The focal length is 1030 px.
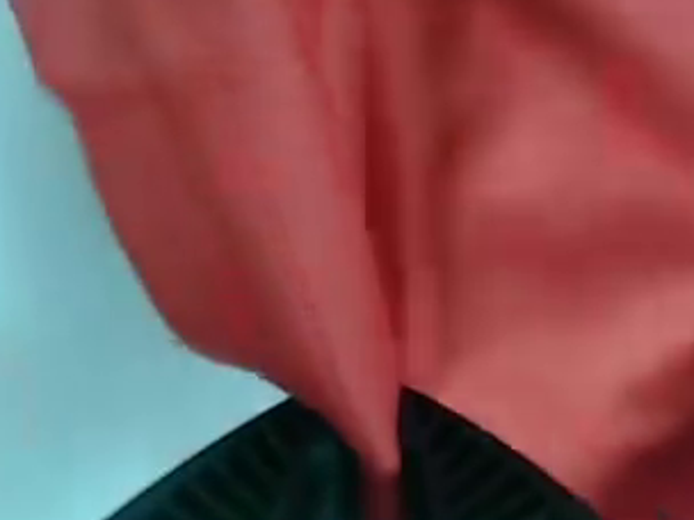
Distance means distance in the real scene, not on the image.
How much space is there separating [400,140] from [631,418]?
0.057 metres

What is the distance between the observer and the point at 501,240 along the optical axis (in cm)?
15.6

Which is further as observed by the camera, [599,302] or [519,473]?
[599,302]

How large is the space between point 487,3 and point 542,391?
0.060m

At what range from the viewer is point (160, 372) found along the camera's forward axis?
167mm

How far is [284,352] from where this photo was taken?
0.141 m

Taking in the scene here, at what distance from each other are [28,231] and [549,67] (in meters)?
0.085

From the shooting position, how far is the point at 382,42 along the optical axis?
0.506 ft

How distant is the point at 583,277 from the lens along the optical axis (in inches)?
6.21

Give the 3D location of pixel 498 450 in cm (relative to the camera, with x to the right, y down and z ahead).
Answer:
(1.8, 2.3, 12.4)

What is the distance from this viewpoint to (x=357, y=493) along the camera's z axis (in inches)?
5.35

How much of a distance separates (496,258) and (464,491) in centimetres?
5.0

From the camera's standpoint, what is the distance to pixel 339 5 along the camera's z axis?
0.497ft

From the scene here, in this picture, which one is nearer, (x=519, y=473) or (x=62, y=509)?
(x=519, y=473)

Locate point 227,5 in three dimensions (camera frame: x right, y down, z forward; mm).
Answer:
(-16, -34, 141)

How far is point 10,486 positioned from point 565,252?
9.5 cm

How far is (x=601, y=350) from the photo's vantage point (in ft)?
0.521

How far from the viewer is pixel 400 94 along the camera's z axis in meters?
0.155

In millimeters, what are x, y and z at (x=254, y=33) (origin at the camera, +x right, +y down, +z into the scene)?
(-12, -31, 140)
